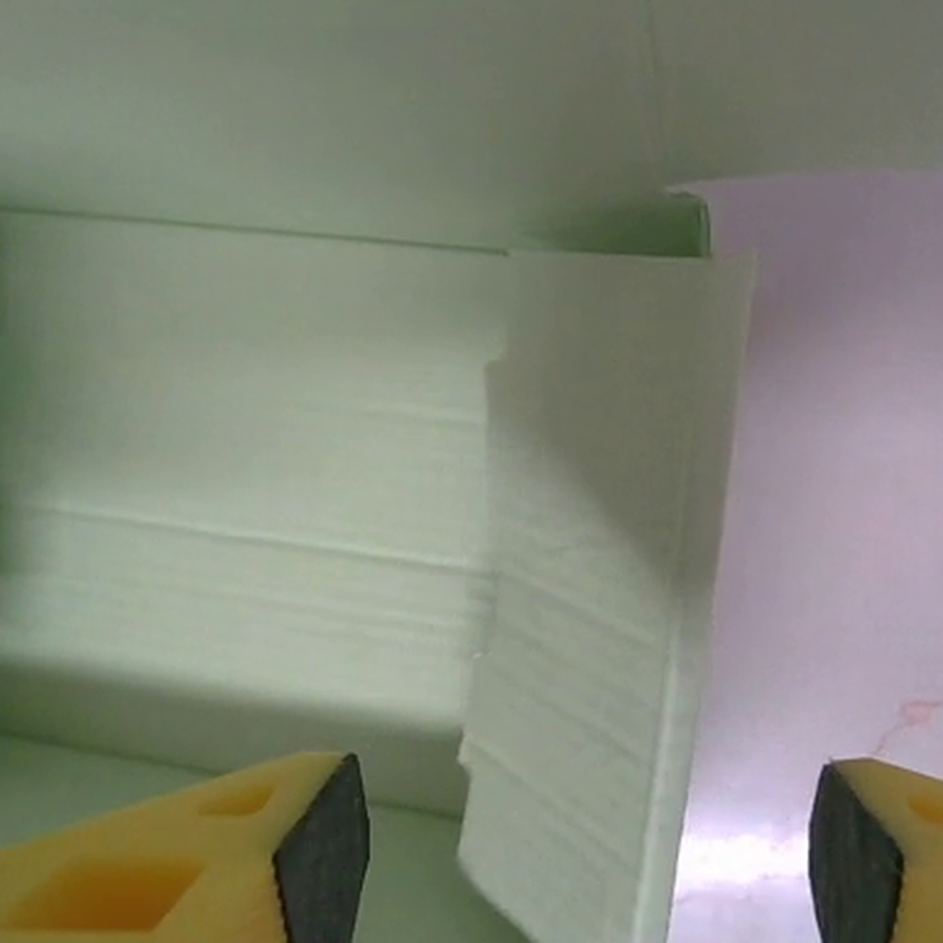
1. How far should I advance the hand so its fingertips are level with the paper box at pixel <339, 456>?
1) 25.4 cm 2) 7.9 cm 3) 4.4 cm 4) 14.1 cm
2)
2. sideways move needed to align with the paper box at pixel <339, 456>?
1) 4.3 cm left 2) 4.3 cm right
1)
